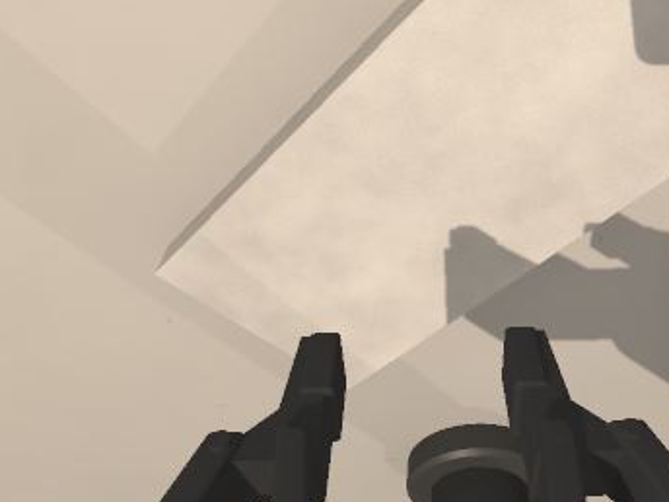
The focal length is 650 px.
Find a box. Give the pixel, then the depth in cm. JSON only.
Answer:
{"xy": [496, 109], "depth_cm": 22.2}

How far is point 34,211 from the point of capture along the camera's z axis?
12.04 inches

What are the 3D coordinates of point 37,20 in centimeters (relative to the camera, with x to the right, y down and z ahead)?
(-10.3, -8.1, 24.8)

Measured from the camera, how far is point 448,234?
0.852 feet

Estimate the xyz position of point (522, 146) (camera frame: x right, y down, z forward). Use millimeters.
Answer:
(69, -38, 230)

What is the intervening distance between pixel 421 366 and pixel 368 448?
0.086 meters

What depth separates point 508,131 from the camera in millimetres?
227

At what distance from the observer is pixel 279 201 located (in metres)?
0.259

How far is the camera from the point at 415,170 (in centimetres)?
24.2

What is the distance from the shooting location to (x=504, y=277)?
0.271m

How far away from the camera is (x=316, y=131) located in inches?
9.34

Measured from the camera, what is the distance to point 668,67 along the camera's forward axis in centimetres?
20.4
